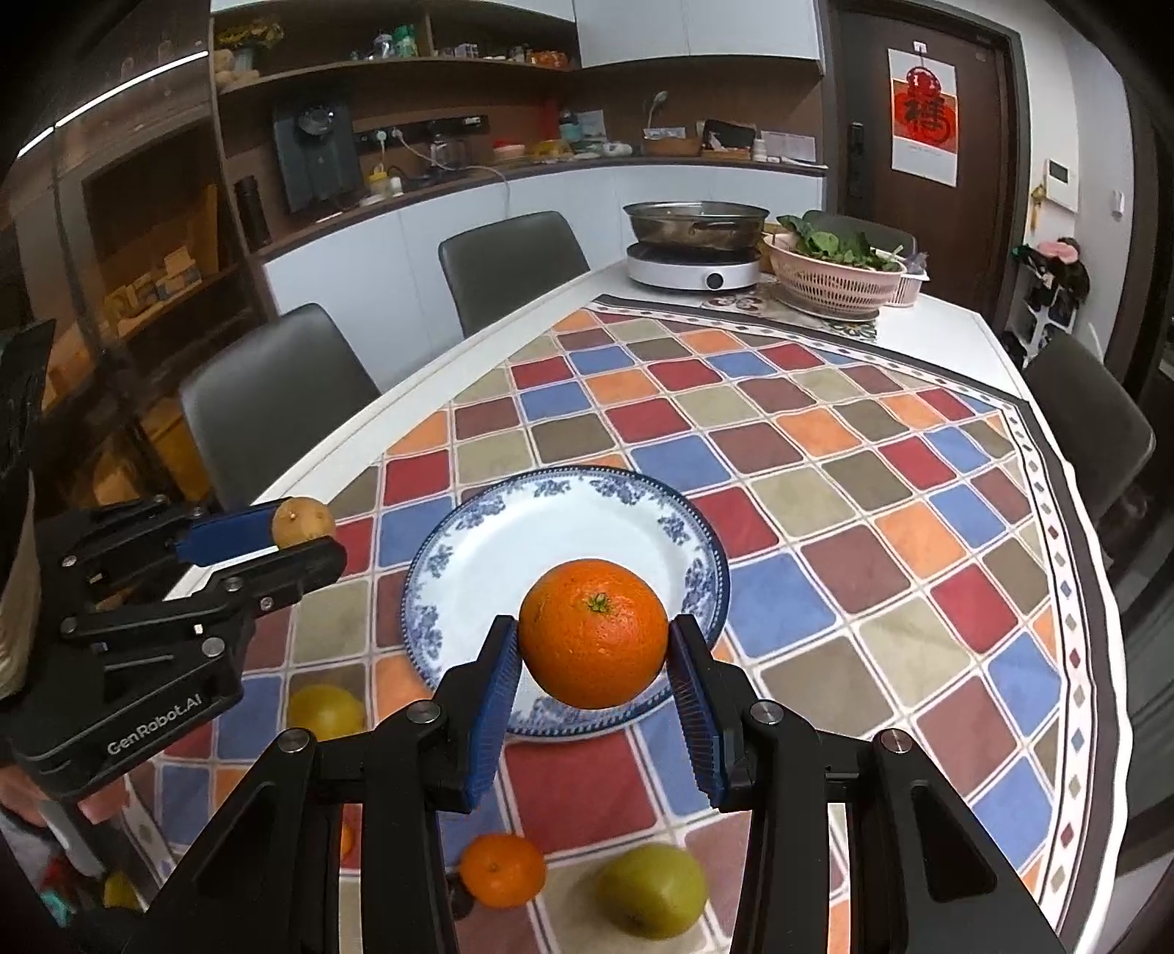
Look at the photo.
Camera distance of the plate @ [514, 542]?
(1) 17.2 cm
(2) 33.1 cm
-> (2) 33.1 cm
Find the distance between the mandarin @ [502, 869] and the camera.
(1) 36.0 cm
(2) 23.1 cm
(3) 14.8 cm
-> (3) 14.8 cm
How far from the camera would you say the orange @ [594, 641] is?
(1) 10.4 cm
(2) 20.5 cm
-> (1) 10.4 cm
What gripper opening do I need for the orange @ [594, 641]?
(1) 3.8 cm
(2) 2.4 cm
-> (1) 3.8 cm
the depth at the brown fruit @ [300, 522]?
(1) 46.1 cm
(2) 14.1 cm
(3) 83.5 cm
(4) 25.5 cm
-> (2) 14.1 cm
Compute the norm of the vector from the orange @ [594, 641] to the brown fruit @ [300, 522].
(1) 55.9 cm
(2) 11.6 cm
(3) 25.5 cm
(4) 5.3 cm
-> (2) 11.6 cm
